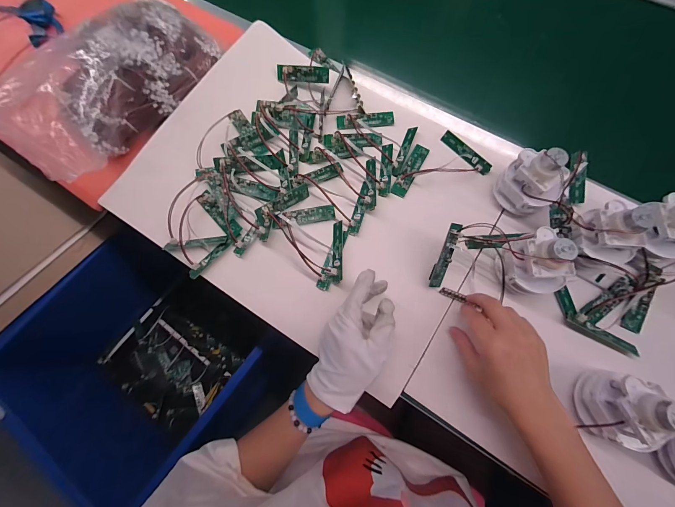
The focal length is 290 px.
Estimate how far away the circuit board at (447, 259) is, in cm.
35.8
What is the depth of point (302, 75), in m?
0.443
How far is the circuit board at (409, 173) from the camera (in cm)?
41.5
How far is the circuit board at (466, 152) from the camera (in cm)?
42.3
